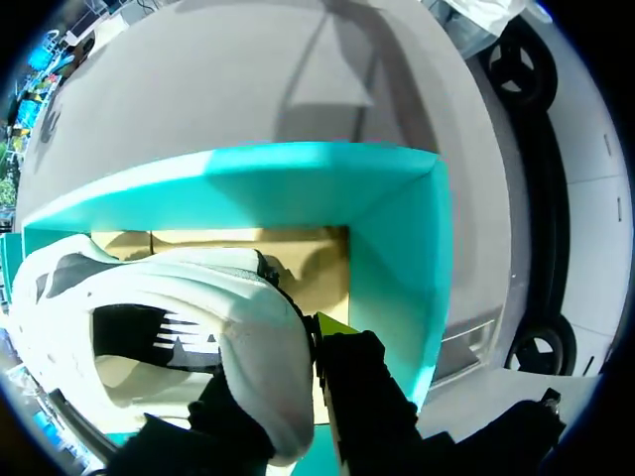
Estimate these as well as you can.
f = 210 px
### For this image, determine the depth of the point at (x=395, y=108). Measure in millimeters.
The scene depth at the point at (x=395, y=108) is 205 mm.

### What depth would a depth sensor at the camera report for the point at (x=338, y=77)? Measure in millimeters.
The distance between the lens and the point at (x=338, y=77) is 200 mm.

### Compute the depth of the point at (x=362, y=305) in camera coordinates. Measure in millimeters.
From where the picture was taken, the point at (x=362, y=305) is about 155 mm away.

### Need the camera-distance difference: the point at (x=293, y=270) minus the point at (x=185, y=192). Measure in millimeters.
The depth gap between the point at (x=185, y=192) and the farther point at (x=293, y=270) is 121 mm.

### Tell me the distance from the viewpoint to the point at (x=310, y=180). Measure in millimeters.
Seen from the camera, the point at (x=310, y=180) lies at a depth of 73 mm.

